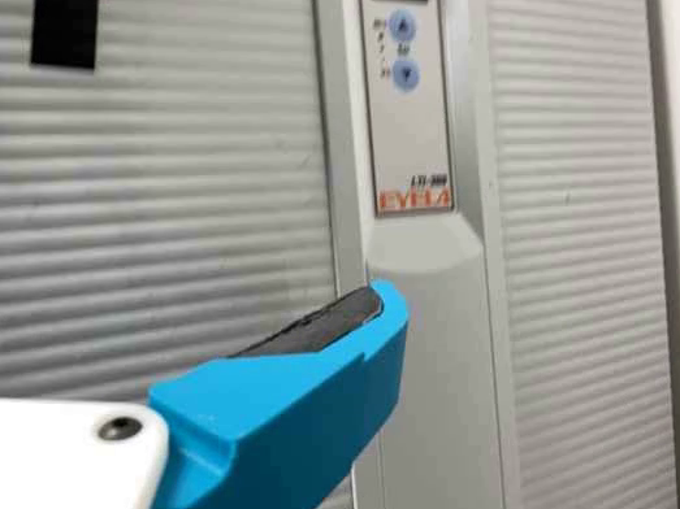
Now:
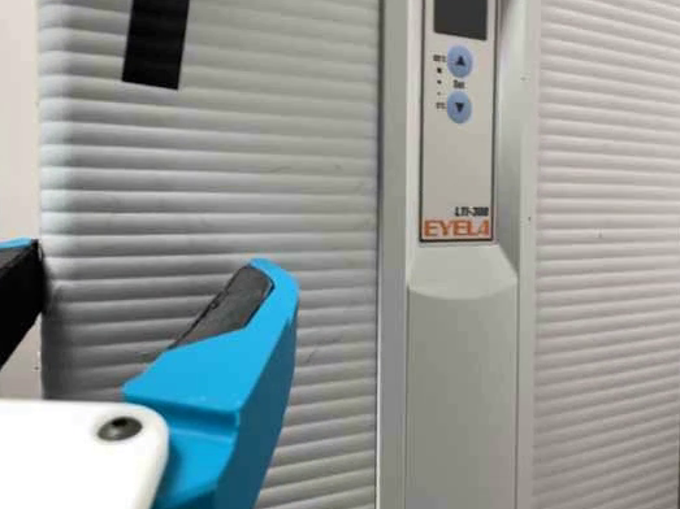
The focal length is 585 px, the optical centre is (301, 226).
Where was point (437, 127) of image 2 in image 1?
[384, 96]
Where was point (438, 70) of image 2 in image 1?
[380, 36]
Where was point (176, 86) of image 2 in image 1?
[92, 66]
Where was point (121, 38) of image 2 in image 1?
[26, 20]
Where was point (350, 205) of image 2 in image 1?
[296, 182]
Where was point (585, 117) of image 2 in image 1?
[540, 75]
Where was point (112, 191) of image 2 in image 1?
[31, 184]
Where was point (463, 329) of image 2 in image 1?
[430, 305]
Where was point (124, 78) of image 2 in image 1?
[33, 62]
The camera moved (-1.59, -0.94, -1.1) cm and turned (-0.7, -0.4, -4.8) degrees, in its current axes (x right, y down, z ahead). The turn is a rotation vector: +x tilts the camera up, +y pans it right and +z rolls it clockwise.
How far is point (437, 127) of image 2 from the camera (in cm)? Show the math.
Match in image 1: (384, 96)
Lens distortion: small
Without the rotation = (384, 96) rotated by (0.7, 0.4, 4.8) degrees = (399, 96)
Disparity in x = 399 - 437 = -38 px
Pixels from centre = 399 - 301 = 98 px
Depth = (focal length * move right - pixels from centre * move ahead) / disparity = (585 * (-1.59) - 98 * (-1.1)) / (-38) = (-930.15 - (-107.8)) / (-38) = -822.35 / (-38) = 21.6 cm
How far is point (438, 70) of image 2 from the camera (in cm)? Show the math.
Match in image 1: (380, 36)
Lens distortion: small
Without the rotation = (380, 36) rotated by (0.7, 0.4, 4.8) degrees = (400, 35)
Disparity in x = 400 - 438 = -38 px
Pixels from centre = 400 - 301 = 99 px
Depth = (focal length * move right - pixels from centre * move ahead) / disparity = (585 * (-1.59) - 99 * (-1.1)) / (-38) = (-930.15 - (-108.9)) / (-38) = -821.25 / (-38) = 21.6 cm
